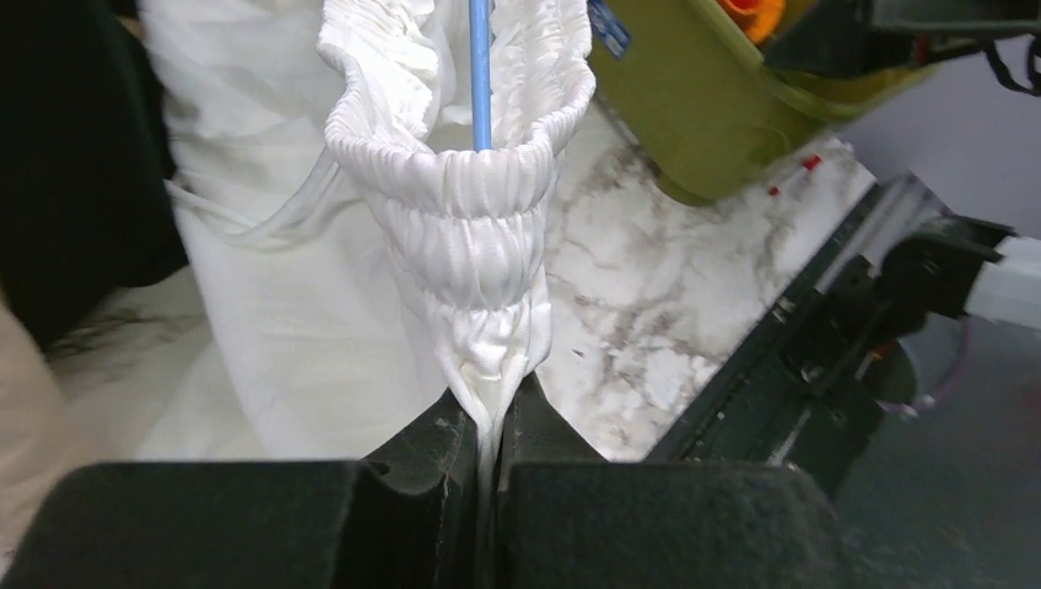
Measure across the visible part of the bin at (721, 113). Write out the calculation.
Real size ≈ 22.6 cm
Edge pixels: (608, 102), (880, 102)
Apparent size = 880 - 608 = 272 px
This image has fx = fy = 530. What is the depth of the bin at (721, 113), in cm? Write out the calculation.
Distance = focal length * real size / apparent size = 530 * 22.6 / 272 = 44.0 cm
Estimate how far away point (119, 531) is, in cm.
3.1
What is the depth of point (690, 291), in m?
0.494
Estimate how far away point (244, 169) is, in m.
0.305
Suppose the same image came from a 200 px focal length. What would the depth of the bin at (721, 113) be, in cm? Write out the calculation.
Distance = focal length * real size / apparent size = 200 * 22.6 / 272 = 16.6 cm
